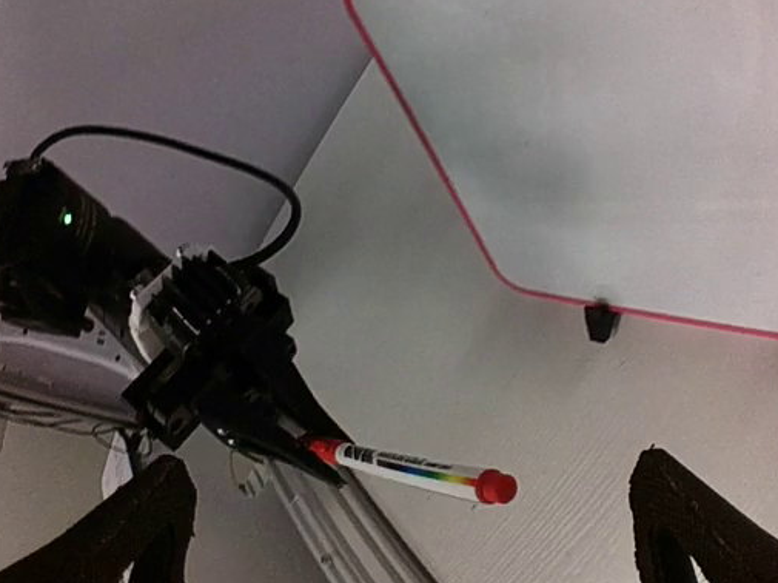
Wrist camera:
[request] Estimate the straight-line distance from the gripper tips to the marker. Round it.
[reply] roughly 0.06 m
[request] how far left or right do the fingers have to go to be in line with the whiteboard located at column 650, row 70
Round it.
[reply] right 0.10 m
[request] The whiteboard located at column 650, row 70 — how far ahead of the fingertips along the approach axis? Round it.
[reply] roughly 0.16 m
